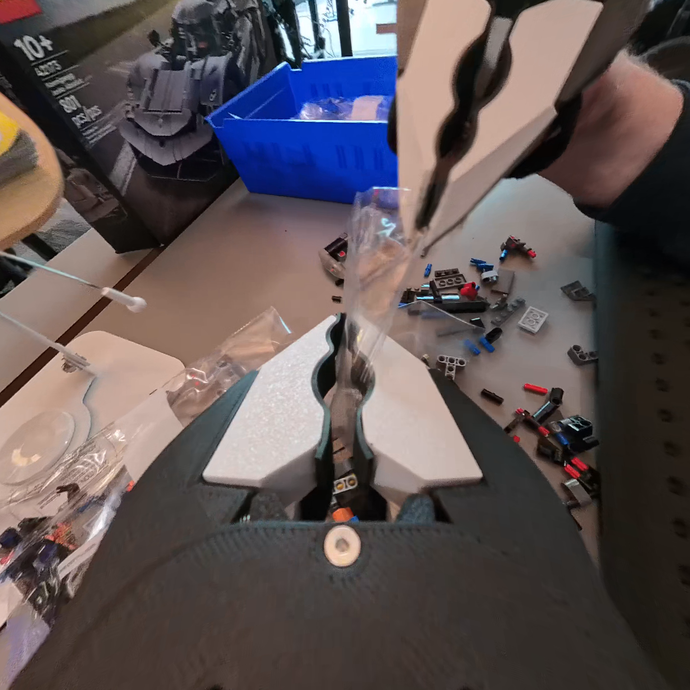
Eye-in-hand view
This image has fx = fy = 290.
(1) Estimate the distance between the camera and the blue bin seen at 317,156. [mm] No need to be exact. Leave out the unit.
Solution: 356
(2) Estimate the distance between the camera and the spot at pixel 337,489. [mm] No need to be exact. Leave out the unit.
Solution: 183
(3) Estimate the distance between the camera and the spot at pixel 533,380. [mm] No need to be exact. Leave out the unit.
Solution: 231
(4) Estimate the distance between the camera and the spot at pixel 197,235. [mm] No need to be exact. Leave out the unit.
Solution: 412
(5) Estimate the distance between the camera and the spot at pixel 195,81. [mm] No need to be exact. Leave out the unit.
Solution: 386
